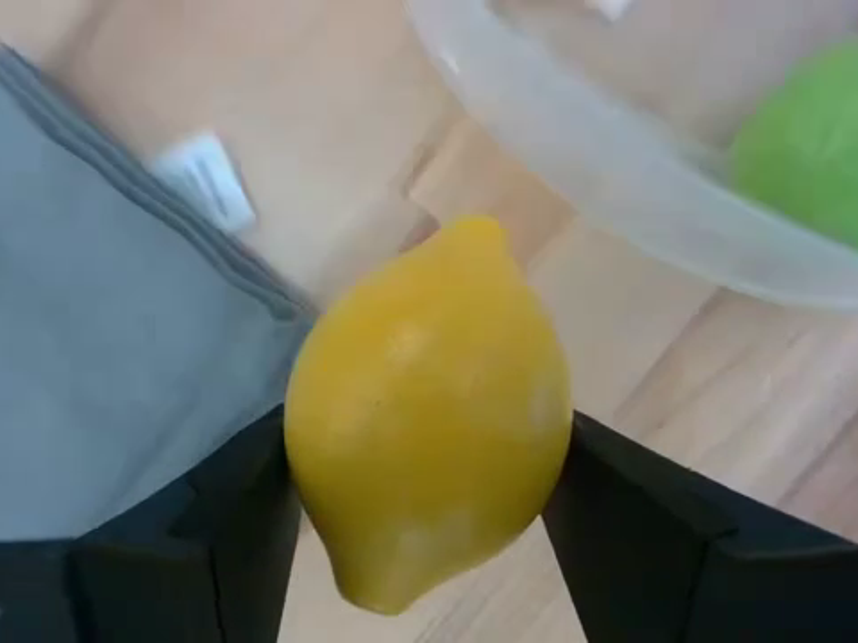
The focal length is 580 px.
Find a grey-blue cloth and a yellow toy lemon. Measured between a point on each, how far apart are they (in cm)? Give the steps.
Grey-blue cloth: at (43, 338), depth ≈ 14.4 cm
Yellow toy lemon: at (429, 404), depth ≈ 7.4 cm
Offset in the image plane ≈ 8.9 cm
Depth offset = 14.4 − 7.4 = 7.0 cm
Distance = √(offset in the image plane² + depth offset²) = √(8.9² + 7.0²) = 11.3 cm
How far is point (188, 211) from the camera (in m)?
0.142
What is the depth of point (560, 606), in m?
0.165
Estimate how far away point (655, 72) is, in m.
0.145
